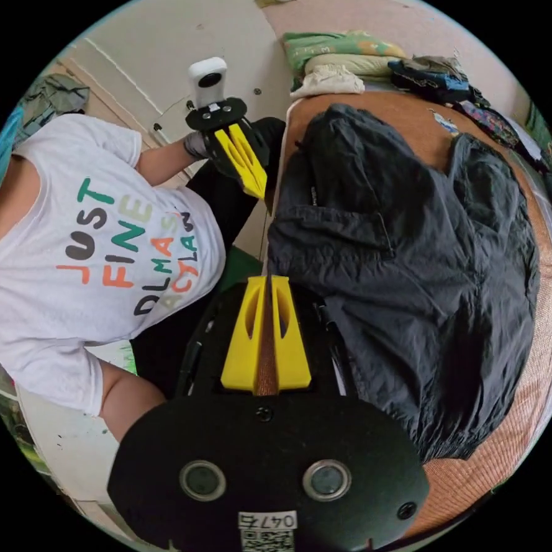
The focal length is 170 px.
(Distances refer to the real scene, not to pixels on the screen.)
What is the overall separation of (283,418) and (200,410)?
26mm

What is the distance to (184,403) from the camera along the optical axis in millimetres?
44

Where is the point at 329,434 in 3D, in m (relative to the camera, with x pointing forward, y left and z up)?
(0.036, -0.015, -0.046)

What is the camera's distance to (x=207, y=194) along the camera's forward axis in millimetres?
450

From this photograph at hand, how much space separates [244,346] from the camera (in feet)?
0.24

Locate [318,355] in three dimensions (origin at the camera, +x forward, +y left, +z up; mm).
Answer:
(68, -18, -34)

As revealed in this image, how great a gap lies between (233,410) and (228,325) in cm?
4.3

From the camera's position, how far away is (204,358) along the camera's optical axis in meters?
0.07

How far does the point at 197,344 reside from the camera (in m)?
0.07

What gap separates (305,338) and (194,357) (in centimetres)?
5.1

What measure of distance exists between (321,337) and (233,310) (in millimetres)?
47

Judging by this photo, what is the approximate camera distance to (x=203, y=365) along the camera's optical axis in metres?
0.06

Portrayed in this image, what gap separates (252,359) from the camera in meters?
0.07

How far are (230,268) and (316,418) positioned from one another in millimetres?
549

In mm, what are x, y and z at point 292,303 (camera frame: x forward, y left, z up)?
(95, -9, -15)

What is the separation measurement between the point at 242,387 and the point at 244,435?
2.1cm

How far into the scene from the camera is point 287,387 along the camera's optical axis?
5.8 centimetres

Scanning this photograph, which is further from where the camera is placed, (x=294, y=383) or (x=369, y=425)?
(x=294, y=383)

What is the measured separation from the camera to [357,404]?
4.4 centimetres
